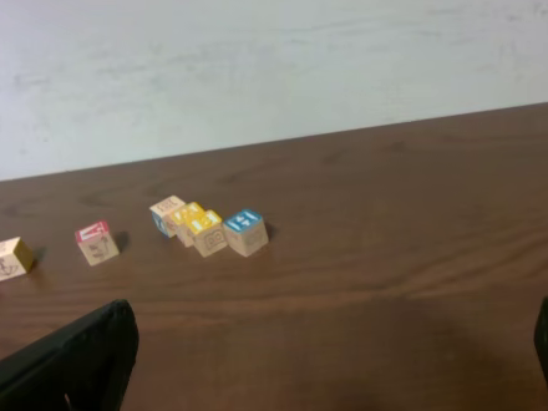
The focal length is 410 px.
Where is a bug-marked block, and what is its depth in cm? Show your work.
Position in the image: (9, 259)
Endpoints: (1, 242), (12, 277)
Apparent size = √((12 − 1)² + (277 − 242)²) = 37 px
Real size ≈ 3.8 cm
Depth = focal length × real size / apparent size = 410 × 3.8 / 37 = 42.1 cm
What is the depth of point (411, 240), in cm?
37.9
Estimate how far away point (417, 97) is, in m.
0.60
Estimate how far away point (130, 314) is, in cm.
9.4
